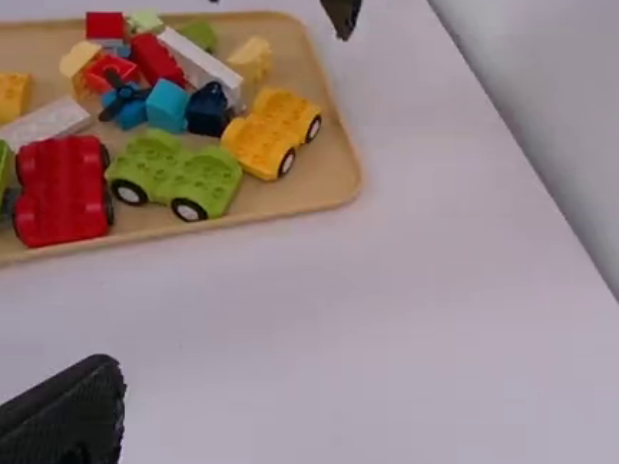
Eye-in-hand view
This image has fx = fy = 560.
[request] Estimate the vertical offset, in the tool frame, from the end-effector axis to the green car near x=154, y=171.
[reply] 11.3 cm down
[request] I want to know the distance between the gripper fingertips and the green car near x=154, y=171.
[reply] About 39.1 cm
